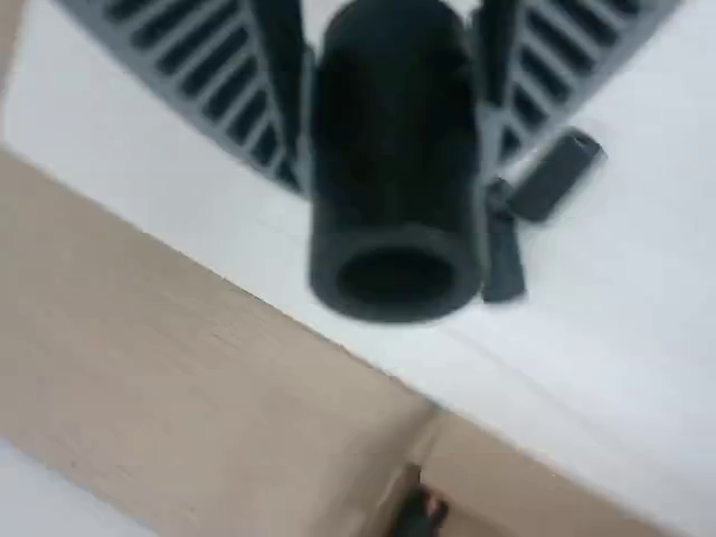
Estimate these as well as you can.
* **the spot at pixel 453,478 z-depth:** 34.3cm
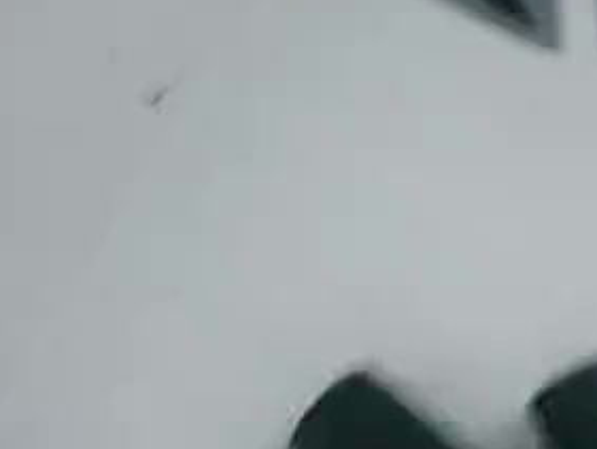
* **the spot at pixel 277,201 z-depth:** 27.6cm
